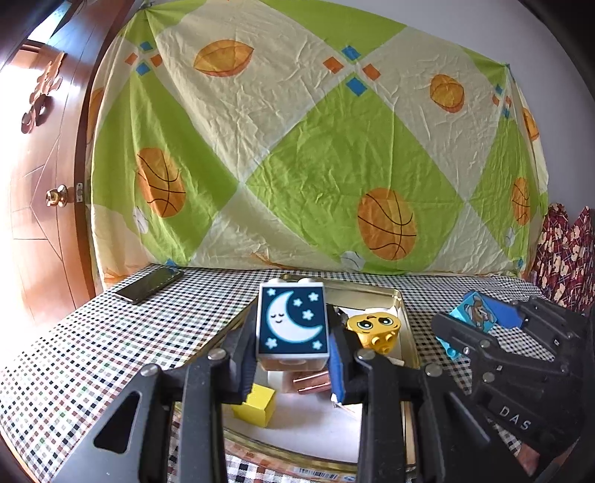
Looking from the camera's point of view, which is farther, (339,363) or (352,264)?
(352,264)

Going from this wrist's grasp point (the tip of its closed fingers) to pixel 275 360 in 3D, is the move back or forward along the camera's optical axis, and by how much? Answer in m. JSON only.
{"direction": "back", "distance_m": 0.041}

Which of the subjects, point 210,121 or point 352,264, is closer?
point 210,121

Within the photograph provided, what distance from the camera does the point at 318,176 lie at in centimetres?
43.5

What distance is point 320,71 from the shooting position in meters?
0.369

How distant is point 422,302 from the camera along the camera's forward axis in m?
0.391

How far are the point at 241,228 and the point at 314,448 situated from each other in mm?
428

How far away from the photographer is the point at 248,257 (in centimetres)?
50.4

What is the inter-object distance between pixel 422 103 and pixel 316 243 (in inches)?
17.23

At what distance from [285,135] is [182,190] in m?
0.246

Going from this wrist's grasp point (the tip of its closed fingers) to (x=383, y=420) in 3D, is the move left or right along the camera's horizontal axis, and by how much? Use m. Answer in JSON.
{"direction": "right", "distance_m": 0.025}

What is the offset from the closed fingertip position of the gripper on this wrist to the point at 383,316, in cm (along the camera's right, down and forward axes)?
(10.3, 3.4, 10.0)

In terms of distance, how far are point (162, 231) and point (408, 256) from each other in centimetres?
57.0

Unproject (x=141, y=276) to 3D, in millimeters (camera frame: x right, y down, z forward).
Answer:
(-337, 52, 432)

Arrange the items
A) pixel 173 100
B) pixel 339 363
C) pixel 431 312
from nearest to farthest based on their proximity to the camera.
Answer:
1. pixel 339 363
2. pixel 431 312
3. pixel 173 100

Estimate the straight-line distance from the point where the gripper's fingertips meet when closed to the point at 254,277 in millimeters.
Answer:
362

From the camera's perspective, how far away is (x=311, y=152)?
1.375 feet

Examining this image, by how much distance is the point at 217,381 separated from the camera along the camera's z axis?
65 mm

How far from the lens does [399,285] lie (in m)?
0.464

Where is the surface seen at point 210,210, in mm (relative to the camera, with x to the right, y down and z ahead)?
(-174, -95, 462)

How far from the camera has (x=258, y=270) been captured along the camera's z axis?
52.1 cm

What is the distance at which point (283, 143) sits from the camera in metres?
0.413

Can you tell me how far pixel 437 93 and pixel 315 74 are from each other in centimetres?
31.5

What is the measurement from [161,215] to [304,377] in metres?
0.435

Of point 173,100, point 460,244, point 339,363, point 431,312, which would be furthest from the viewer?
point 460,244

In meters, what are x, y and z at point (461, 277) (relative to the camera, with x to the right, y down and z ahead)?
(0.472, 0.066, 0.499)

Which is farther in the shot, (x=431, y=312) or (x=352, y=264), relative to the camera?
(x=352, y=264)
